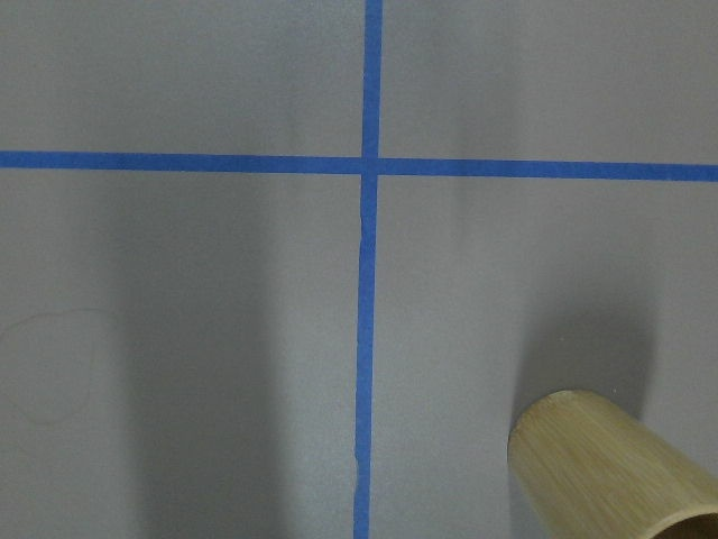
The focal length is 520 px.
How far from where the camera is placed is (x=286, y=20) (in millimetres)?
298

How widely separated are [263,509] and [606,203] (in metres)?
0.284

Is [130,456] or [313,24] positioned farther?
[130,456]

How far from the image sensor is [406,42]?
0.300 metres

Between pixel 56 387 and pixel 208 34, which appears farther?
pixel 56 387

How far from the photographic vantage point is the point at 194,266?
0.312 m

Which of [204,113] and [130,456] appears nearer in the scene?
[204,113]

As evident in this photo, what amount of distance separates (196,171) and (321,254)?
0.088 meters

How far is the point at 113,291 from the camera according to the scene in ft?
1.024

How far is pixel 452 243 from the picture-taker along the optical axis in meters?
0.313

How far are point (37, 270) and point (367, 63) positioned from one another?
0.231 meters

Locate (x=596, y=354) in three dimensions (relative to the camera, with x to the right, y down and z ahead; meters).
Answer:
(0.146, 0.054, 0.321)

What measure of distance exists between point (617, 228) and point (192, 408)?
282 mm

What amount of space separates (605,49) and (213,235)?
0.255m

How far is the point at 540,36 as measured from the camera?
0.988 ft

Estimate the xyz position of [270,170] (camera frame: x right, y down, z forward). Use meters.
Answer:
(-0.053, -0.058, 0.307)

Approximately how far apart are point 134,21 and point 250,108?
8.1 cm

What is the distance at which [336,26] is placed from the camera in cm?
29.9

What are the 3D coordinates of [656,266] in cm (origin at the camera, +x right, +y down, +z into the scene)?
(18.1, -0.1, 31.7)

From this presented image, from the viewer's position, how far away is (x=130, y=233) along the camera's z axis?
309mm

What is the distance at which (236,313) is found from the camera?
0.315 metres
